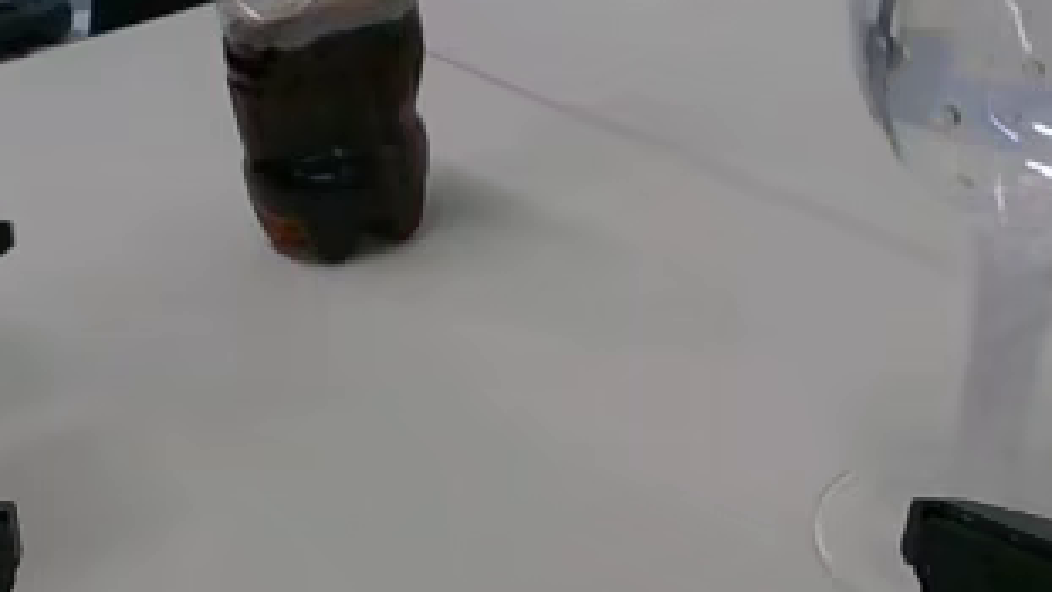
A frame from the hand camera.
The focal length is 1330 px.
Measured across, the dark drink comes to 57 mm.
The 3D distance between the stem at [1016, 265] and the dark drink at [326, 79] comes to 221 mm.
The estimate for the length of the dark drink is 81 mm.
